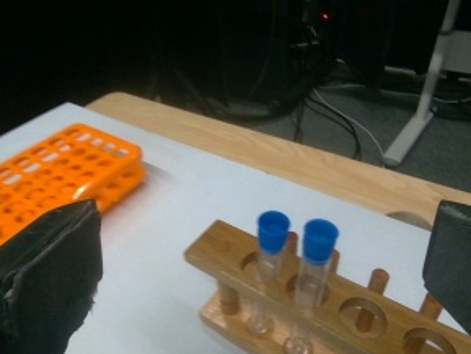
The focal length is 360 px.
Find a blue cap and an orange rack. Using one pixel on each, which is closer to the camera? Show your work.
Blue cap: pixel (272, 221), depth ≈ 17.8 cm
Orange rack: pixel (83, 165), depth ≈ 36.7 cm
Depths: 17.8 < 36.7
Answer: blue cap
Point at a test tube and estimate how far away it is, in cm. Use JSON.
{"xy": [321, 232], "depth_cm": 16.8}
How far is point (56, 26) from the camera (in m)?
1.205
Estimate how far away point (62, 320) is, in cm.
7.1
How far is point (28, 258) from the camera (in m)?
0.062
